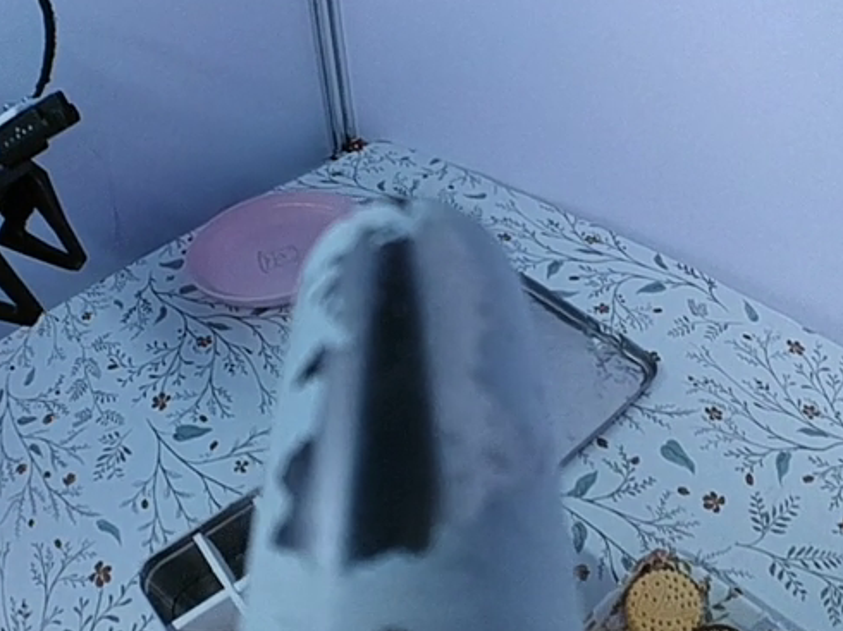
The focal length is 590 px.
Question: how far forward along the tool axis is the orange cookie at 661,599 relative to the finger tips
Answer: 12.7 centimeters

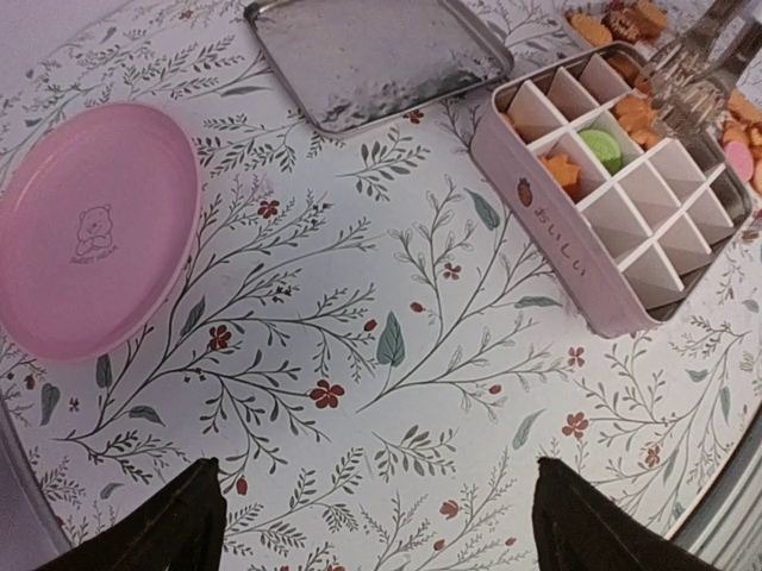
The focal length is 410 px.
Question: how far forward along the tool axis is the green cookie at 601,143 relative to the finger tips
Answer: 19.9 centimeters

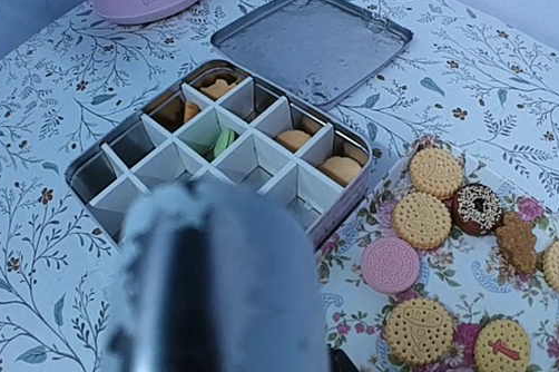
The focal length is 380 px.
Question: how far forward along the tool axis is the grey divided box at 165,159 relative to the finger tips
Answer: 20.9 centimeters

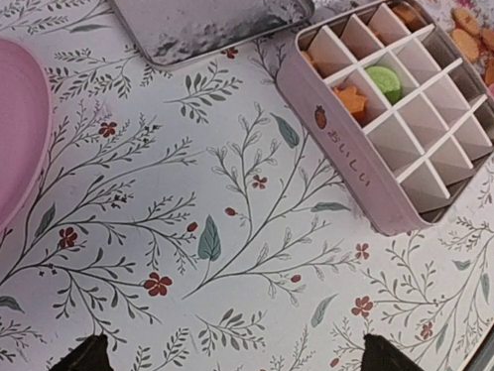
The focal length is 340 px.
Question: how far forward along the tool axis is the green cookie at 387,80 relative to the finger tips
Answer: 21.3 centimeters

